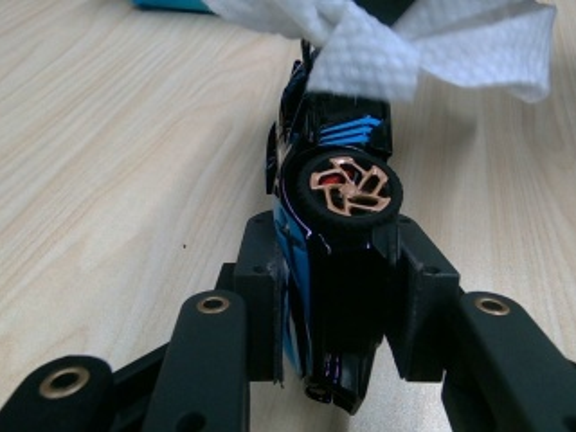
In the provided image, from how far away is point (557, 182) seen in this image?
177 millimetres

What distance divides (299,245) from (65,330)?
0.10m

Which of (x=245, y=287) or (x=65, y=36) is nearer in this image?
(x=245, y=287)

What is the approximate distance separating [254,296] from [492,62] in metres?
0.09

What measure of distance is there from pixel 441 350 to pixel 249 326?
0.04m

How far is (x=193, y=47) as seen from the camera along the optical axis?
0.806 feet

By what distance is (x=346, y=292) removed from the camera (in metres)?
0.08

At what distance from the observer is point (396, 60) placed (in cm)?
9.3

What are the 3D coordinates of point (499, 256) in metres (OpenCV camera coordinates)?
(0.082, 0.016, 0.149)

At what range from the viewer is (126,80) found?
8.70 inches

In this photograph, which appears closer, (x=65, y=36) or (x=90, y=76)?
(x=90, y=76)

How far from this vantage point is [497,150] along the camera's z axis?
190 millimetres

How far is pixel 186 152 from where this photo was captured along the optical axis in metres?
0.18

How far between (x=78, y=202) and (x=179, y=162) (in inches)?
1.75

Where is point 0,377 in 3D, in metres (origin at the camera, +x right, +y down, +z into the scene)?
(-0.085, 0.048, 0.116)

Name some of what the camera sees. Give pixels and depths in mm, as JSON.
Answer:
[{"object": "toy car", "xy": [335, 180], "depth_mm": 74}]

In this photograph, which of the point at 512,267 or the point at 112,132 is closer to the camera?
the point at 512,267

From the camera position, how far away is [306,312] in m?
0.08
